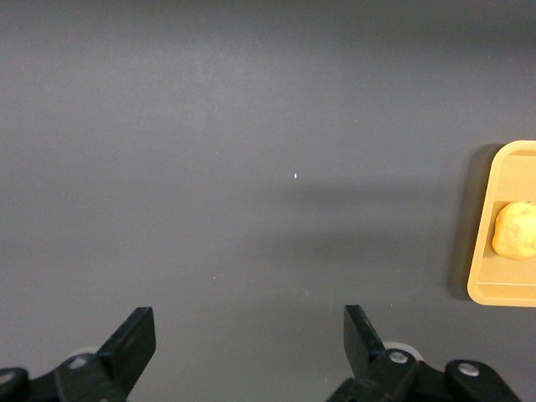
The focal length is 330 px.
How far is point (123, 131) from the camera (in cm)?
49.4
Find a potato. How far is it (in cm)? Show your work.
Pixel: (516, 230)
Endpoints: (513, 202), (513, 259)
Apparent size = 259 - 202 = 57 px
Actual size ≈ 8.7 cm
Depth = focal length * actual size / apparent size = 330 * 8.7 / 57 = 50.4 cm
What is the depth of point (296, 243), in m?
0.532
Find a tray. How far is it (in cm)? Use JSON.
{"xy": [486, 227], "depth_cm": 49.9}
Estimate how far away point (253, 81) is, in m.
0.473
